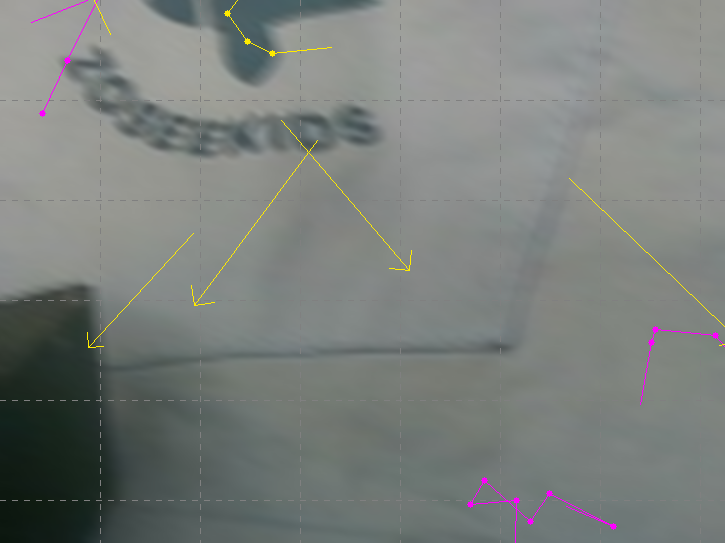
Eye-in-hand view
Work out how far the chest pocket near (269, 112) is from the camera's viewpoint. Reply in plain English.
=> The depth is 107 mm.
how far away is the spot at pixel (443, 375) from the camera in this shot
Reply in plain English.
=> It's about 88 mm away.
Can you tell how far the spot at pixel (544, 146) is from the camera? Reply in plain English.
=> Depth: 97 mm.
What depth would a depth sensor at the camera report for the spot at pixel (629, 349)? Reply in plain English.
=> Estimated at 88 mm.
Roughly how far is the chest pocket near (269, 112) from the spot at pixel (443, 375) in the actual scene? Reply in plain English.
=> About 39 mm apart.
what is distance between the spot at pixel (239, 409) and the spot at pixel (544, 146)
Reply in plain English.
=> About 41 mm.
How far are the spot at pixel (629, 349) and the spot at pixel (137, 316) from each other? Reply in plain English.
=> ~48 mm
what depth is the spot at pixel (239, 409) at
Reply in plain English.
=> It's roughly 89 mm from the lens.
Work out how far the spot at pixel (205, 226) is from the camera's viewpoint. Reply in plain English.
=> 96 mm, roughly.
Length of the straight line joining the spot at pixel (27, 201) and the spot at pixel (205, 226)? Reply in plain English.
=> 19 mm
